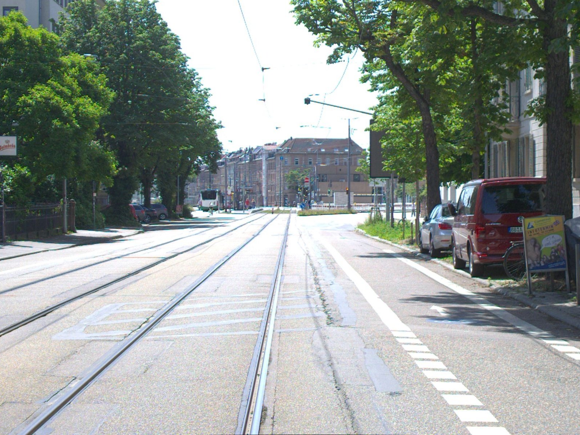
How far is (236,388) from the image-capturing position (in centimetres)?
1024

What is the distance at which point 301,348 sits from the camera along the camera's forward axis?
1309cm

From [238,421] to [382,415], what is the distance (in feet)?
3.53

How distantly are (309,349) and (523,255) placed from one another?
10.4 metres

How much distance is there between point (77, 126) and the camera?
53.6m

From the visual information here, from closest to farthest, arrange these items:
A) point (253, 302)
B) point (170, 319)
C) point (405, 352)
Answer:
point (405, 352) < point (170, 319) < point (253, 302)

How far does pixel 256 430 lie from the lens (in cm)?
860

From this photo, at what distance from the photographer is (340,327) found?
15.5 meters

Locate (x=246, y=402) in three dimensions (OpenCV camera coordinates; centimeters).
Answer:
(-34, 141, 953)

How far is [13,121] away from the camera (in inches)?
2130

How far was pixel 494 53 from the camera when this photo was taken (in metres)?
30.5

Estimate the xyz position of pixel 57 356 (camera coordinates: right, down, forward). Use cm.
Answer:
(-229, 136, 1225)

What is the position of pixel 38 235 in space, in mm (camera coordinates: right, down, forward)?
(-10784, 748, 53337)

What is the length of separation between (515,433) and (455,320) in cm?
894

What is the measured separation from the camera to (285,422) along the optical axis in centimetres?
852

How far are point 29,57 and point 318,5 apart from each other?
69.0 ft

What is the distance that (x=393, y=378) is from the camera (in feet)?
35.3

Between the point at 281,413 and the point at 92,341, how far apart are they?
4967 millimetres

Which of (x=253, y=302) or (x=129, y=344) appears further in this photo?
(x=253, y=302)

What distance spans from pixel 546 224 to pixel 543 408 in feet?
36.2

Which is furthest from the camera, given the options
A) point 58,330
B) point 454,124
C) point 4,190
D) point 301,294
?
point 4,190

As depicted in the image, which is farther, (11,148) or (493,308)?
(11,148)

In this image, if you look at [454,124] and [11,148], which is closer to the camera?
[454,124]
